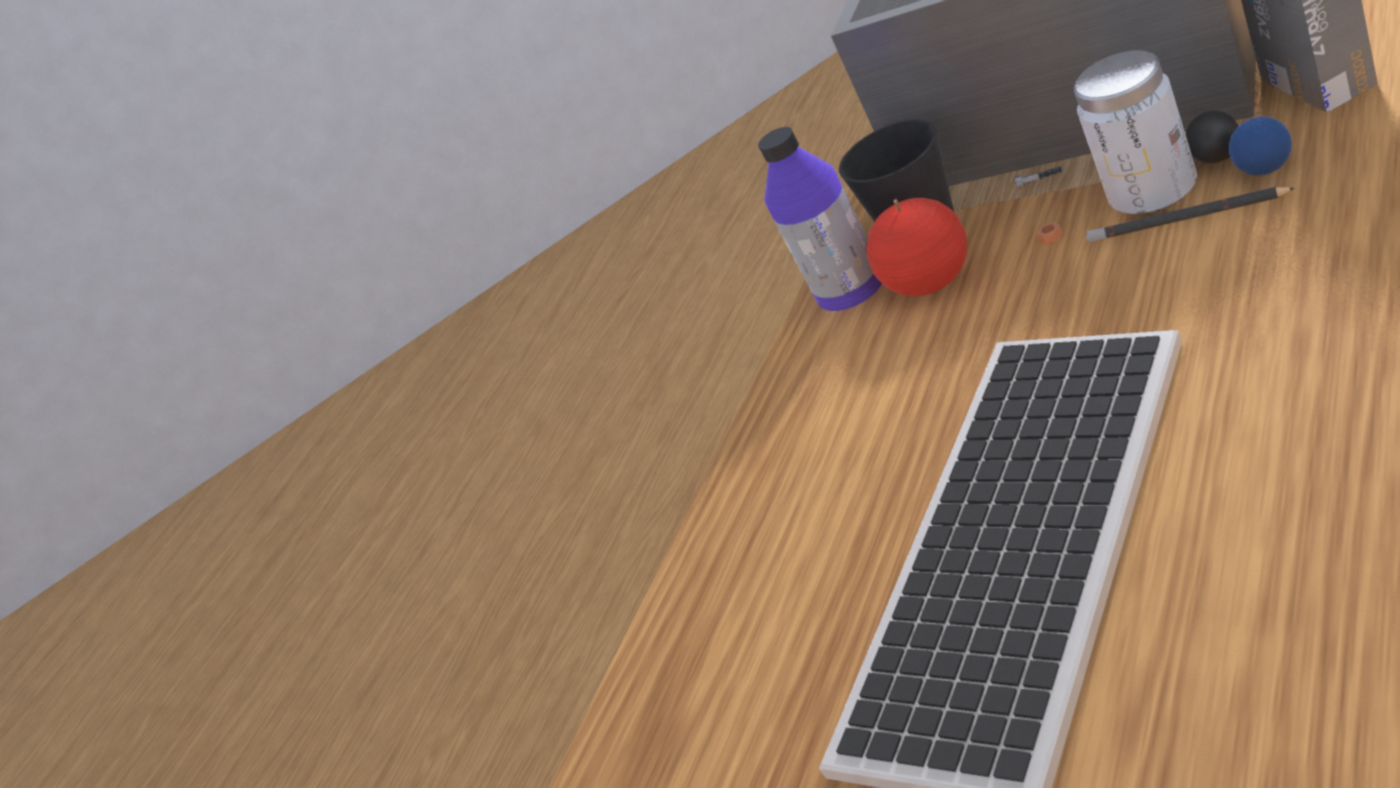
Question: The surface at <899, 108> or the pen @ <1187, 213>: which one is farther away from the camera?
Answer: the surface at <899, 108>

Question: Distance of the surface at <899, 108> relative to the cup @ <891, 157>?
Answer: approximately 4.2 centimeters

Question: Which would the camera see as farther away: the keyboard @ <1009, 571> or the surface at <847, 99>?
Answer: the surface at <847, 99>

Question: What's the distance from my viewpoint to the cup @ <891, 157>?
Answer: approximately 112.5 centimeters

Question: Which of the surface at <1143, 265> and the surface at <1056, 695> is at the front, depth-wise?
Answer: the surface at <1056, 695>

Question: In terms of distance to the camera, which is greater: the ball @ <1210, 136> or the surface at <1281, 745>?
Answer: the ball @ <1210, 136>

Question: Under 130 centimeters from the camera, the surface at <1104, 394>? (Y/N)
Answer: Y

